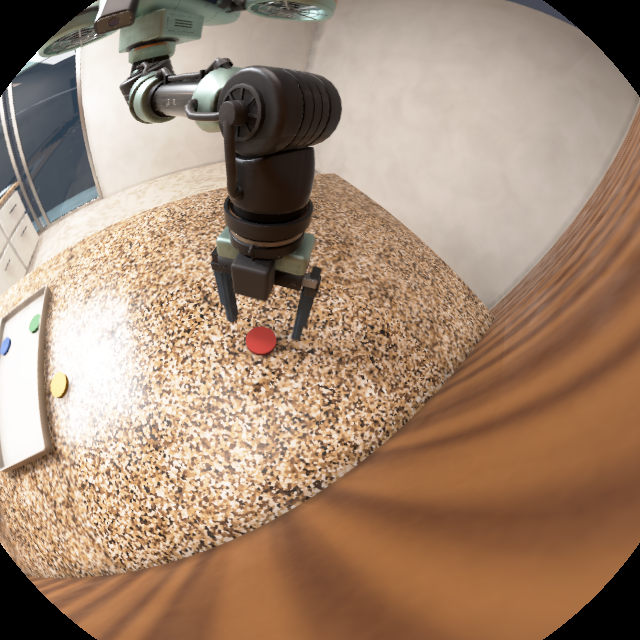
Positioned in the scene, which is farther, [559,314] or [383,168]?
[383,168]

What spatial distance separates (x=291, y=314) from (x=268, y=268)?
7.84 inches

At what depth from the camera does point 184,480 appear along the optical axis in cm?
20.5

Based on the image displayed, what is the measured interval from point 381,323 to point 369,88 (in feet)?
8.987

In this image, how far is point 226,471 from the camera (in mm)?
227

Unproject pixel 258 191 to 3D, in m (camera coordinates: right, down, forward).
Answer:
(-0.037, -0.078, 0.124)

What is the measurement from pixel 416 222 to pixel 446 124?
3.388 ft

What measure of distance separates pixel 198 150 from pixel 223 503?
3556 millimetres

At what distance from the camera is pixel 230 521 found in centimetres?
19.1

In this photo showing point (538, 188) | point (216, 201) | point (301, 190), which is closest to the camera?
point (301, 190)

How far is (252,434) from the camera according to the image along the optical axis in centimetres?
26.0

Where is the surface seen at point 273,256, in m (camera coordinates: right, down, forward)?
(-0.035, -0.048, 0.171)

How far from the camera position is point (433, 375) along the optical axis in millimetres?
359

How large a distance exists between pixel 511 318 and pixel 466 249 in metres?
1.812

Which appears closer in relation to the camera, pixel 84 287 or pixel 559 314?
pixel 559 314

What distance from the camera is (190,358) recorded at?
29.4 cm

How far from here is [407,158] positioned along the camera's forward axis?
1769 millimetres

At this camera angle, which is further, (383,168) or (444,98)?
(383,168)

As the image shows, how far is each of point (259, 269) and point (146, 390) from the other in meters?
0.250

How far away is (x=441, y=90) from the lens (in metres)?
1.100

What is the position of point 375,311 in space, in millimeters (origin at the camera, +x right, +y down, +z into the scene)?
(98, -15, 408)

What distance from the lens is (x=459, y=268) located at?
6.143ft

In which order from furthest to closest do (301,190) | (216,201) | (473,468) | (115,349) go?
(216,201), (115,349), (301,190), (473,468)
